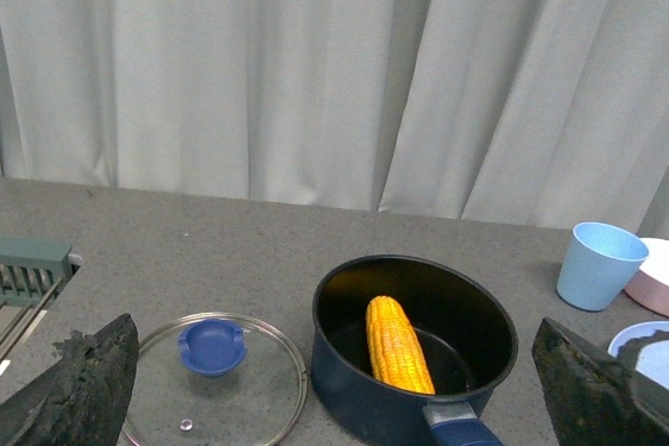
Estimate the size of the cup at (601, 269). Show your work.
True span ~ 10.6 cm
Edges: (589, 311), (615, 226)
Apparent span = sqrt((615 - 589)**2 + (311 - 226)**2) = 89 px
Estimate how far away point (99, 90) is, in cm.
66.2
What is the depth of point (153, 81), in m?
0.63
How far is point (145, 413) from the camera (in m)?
0.40
